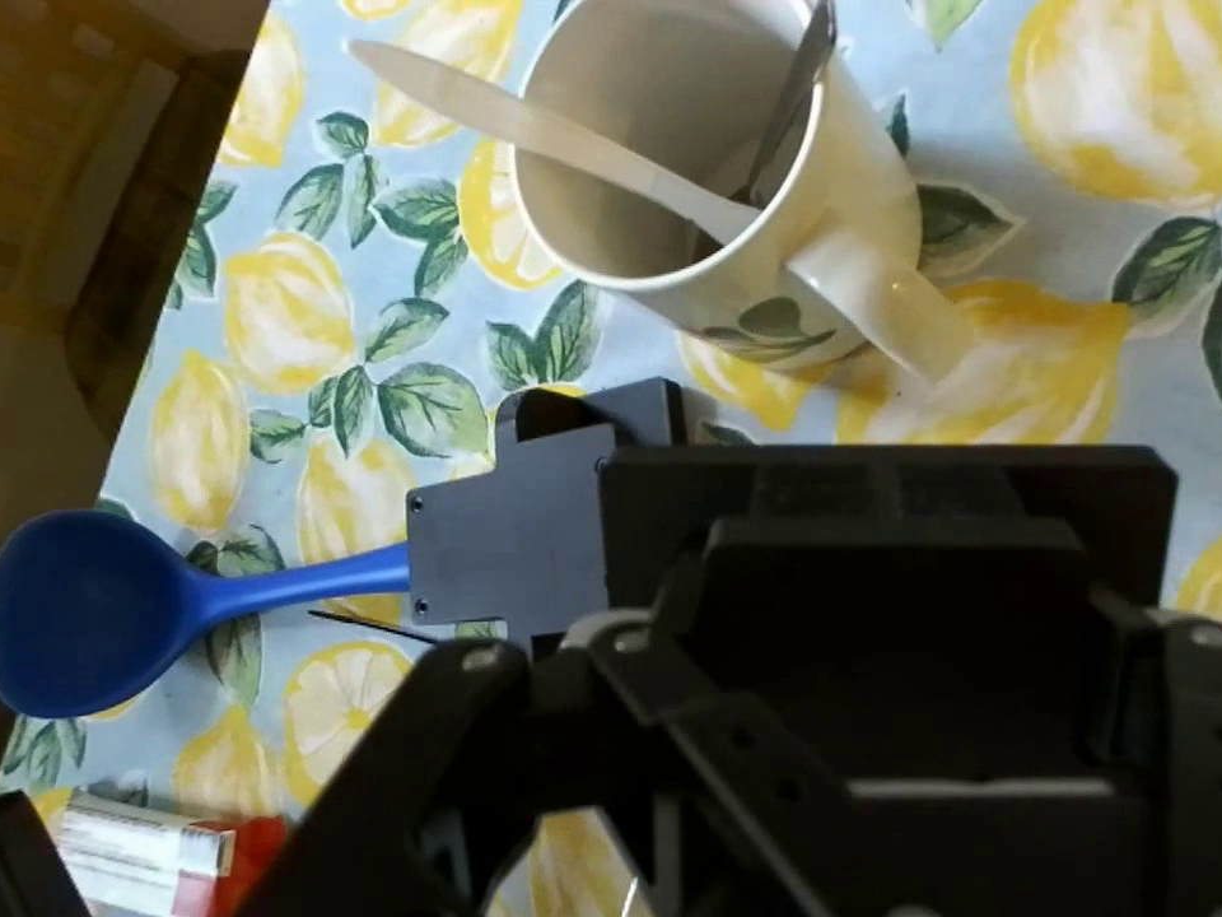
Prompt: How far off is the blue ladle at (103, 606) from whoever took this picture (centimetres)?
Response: Close to 41.1 cm.

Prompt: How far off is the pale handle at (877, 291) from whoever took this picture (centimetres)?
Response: Close to 21.2 cm.

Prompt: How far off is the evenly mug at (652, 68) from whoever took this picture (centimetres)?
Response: Close to 25.6 cm.

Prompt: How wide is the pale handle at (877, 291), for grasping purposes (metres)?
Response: Close to 0.018 m.

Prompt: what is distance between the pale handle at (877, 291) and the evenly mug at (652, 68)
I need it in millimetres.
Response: Looks like 98 mm.

